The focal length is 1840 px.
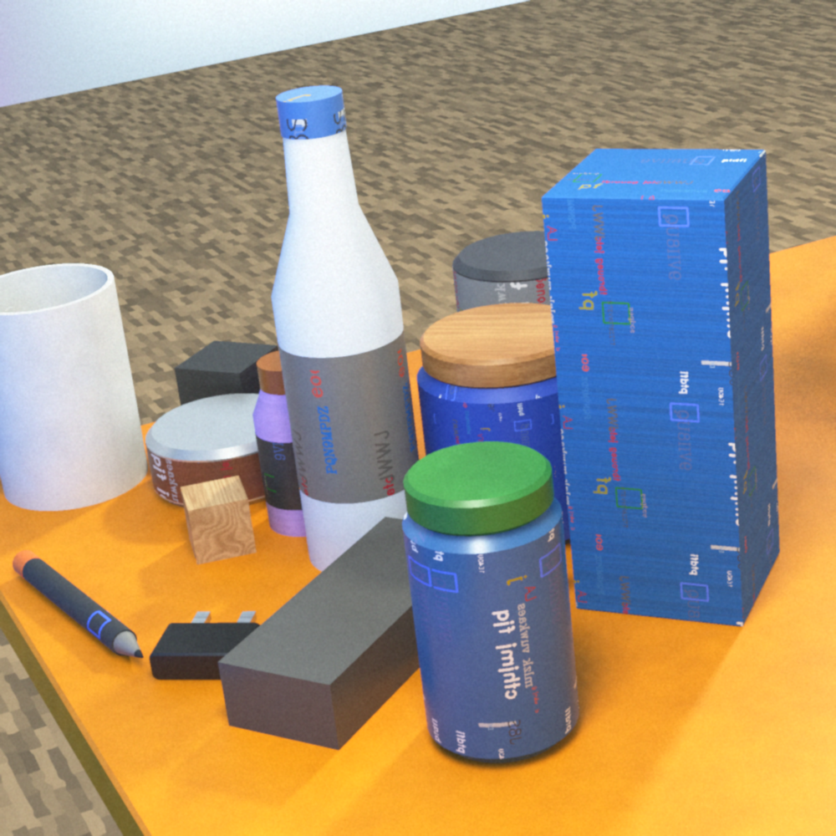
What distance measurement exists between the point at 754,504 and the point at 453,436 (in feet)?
0.488

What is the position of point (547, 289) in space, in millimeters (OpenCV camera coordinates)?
(67, -66, 951)

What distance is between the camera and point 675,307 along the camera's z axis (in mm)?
762

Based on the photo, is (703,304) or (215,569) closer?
(703,304)

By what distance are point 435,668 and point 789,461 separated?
0.312 meters

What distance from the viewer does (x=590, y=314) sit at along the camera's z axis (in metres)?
0.778

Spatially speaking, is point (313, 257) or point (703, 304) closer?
point (703, 304)

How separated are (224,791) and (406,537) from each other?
0.422ft

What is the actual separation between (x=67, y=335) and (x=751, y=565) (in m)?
0.381

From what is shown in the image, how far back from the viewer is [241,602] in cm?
88.3

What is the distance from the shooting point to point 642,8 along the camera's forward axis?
564.4cm

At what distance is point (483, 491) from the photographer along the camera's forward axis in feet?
2.277

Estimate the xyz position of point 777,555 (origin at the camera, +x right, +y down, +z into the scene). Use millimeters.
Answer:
(169, 65, 866)

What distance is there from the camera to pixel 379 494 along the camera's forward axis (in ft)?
2.880

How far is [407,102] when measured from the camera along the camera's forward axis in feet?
15.880

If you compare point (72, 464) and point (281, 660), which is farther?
point (72, 464)

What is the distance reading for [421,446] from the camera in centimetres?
102.9
